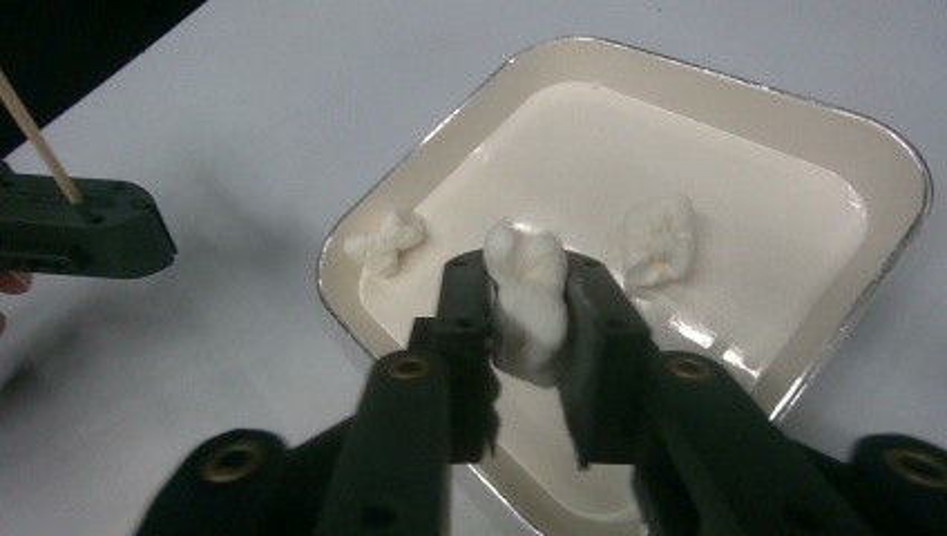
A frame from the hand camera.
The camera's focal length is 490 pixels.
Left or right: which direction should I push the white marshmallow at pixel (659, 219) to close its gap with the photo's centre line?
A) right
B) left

B

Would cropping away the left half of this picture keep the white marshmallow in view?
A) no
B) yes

B

